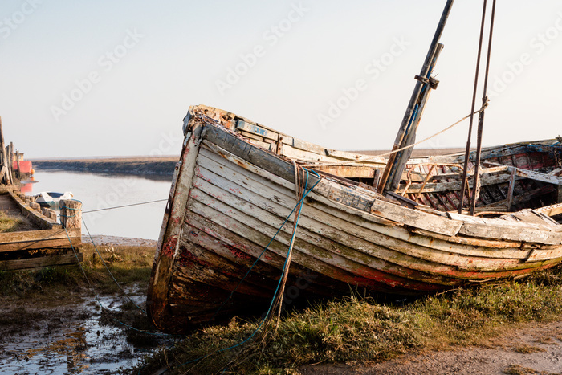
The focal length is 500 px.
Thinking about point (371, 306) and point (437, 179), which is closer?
point (371, 306)

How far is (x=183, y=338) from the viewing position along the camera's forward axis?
7.47m

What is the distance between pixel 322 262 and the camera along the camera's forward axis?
6056 mm

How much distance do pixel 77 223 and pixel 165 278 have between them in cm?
447

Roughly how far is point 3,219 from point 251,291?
29.1 feet

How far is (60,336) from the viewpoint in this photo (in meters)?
7.50

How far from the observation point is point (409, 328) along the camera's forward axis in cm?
559

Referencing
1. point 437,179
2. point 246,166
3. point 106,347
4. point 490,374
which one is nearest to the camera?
point 490,374

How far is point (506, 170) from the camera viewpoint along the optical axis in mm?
10959

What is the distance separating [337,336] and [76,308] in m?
5.29

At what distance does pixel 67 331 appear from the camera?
769 cm

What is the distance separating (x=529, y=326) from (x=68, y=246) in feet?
26.6

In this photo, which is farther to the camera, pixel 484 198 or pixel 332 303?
pixel 484 198

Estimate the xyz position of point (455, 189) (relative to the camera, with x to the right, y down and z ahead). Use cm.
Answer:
(368, 5, 1045)

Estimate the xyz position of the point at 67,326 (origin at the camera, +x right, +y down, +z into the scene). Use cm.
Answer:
(-329, 215, 788)

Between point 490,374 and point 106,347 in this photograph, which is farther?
point 106,347

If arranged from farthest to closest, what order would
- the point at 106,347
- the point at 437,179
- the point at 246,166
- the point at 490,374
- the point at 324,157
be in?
the point at 437,179, the point at 324,157, the point at 106,347, the point at 246,166, the point at 490,374

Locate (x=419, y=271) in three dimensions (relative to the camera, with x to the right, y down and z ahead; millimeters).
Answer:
(1789, 1089, 6389)

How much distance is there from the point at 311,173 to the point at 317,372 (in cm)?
219

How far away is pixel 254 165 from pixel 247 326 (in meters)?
1.98

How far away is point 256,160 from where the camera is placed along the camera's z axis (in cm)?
581

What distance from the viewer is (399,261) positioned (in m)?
6.17

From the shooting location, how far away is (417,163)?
1029 cm
